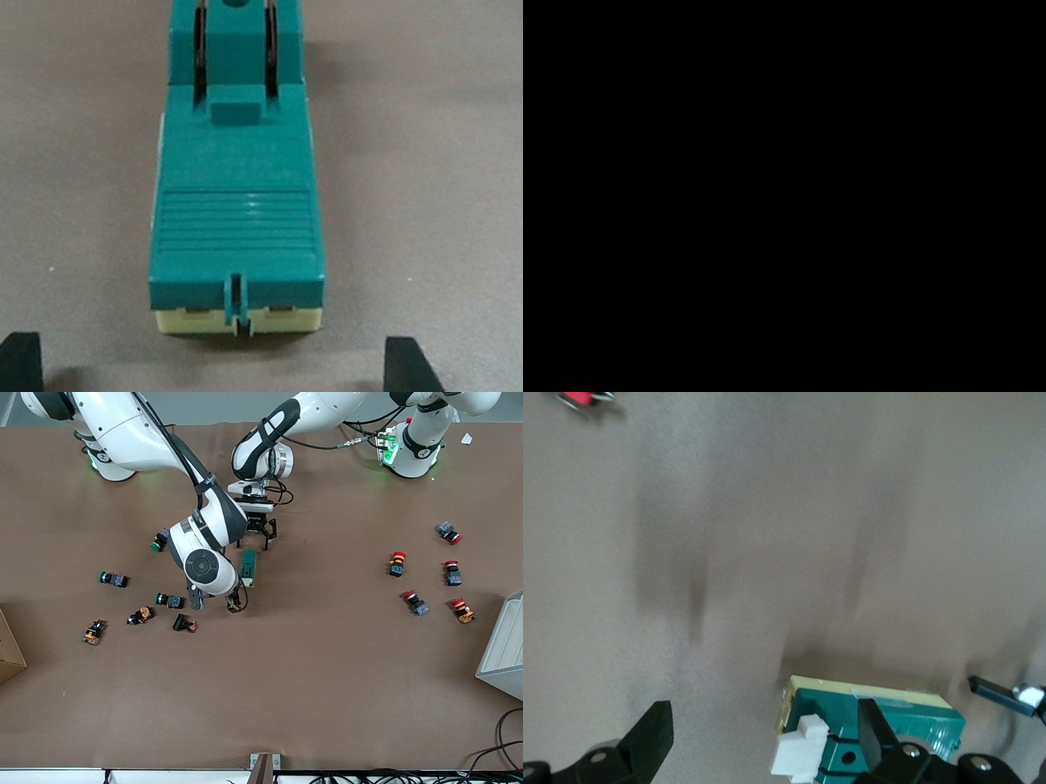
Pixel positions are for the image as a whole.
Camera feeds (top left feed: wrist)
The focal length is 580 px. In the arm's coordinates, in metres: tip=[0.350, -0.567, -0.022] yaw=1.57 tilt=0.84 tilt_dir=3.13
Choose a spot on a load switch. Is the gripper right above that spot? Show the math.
Load switch: pixel (238, 189)
Where the gripper would land: (213, 369)
Gap right in the picture ≈ 0.007 m
Gap up in the picture ≈ 0.032 m
Picture right, in the arm's axes = (cos(yaw), sin(yaw)) = (cos(1.57), sin(1.57)) = (0.001, 1.000)
Picture up, in the arm's axes = (-sin(yaw), cos(yaw)) = (-1.000, 0.001)
Move = gap right × picture right + gap up × picture up = 0.007 × (0.001, 1.000) + 0.032 × (-1.000, 0.001) = (-0.032, 0.007) m
New position = tip + move = (0.350, -0.567) + (-0.032, 0.007) = (0.318, -0.560) m
Length of the move = √((-0.032)² + 0.007²) = 0.033 m
Lined up (within 0.02 m)? 0.033 ≥ 0.02, so no
